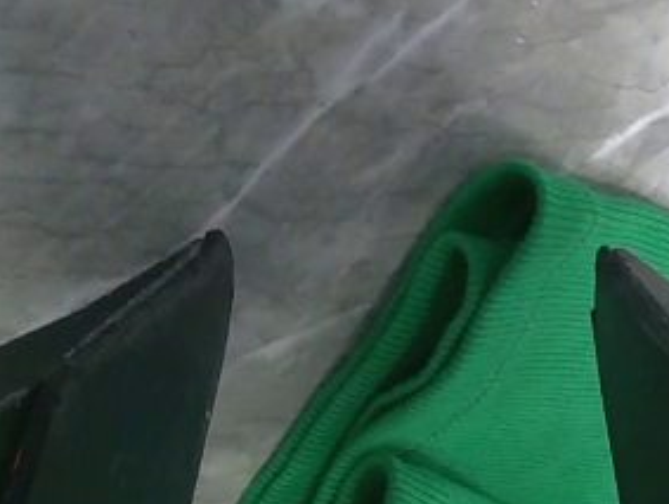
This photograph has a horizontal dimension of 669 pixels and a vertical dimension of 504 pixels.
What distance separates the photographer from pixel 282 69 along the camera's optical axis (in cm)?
14.4

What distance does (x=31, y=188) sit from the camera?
14.3 centimetres

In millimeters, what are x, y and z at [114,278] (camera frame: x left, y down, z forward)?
(35, 4, 157)

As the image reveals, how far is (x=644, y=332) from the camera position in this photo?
112mm

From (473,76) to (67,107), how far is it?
6.6 centimetres

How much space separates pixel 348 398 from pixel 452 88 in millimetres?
63

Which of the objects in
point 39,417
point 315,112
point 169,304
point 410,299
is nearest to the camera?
point 39,417

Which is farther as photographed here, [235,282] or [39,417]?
[235,282]

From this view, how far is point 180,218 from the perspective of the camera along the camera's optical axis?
0.154m

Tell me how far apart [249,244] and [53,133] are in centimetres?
3.8

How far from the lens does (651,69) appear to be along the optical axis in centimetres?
16.7

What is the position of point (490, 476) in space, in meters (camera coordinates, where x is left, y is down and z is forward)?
(-0.034, 0.048, 0.201)

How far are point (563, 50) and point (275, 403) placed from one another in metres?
0.086

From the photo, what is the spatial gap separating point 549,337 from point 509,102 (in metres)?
0.050

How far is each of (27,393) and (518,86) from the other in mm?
101

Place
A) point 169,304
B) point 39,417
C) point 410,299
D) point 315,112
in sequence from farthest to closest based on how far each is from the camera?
point 410,299 → point 315,112 → point 169,304 → point 39,417

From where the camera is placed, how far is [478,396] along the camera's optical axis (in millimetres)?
183

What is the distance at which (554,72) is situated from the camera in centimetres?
16.1

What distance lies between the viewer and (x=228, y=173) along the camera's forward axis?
15.2cm

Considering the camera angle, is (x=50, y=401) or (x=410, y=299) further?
(x=410, y=299)

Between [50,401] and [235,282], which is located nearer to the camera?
[50,401]

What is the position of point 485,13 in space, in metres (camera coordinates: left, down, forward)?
(-0.025, -0.040, 0.150)

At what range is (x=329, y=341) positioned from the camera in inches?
7.07
